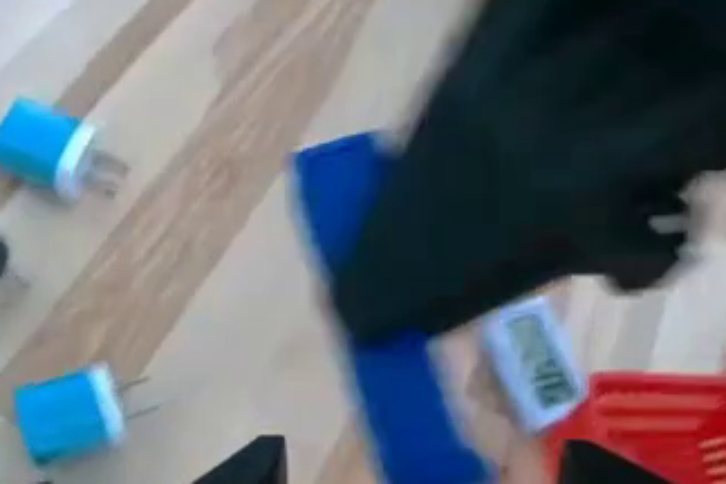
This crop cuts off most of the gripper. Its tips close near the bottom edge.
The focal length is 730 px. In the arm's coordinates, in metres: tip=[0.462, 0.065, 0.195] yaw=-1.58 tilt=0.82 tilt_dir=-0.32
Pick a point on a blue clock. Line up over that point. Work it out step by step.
Blue clock: pixel (379, 375)
Where the gripper would land: (427, 467)
Offset right in the picture ≈ -0.008 m
Offset up in the picture ≈ 0.014 m
Picture right, in the arm's axes = (cos(yaw), sin(yaw)) = (cos(-1.58), sin(-1.58)) = (-0.009, -1.000)
Picture up, in the arm's axes = (-sin(yaw), cos(yaw)) = (1.000, -0.009)
Move = offset right · picture right + offset up · picture up = -0.008 · (-0.009, -1.000) + 0.014 · (1.000, -0.009) = (0.014, 0.008) m
Target = tip + move = (0.462, 0.065) + (0.014, 0.008) = (0.476, 0.073) m
Length of the move = √(0.014² + 0.008²) = 0.016 m
Already lined up (within 0.02 m)? 0.016 < 0.02, so yes
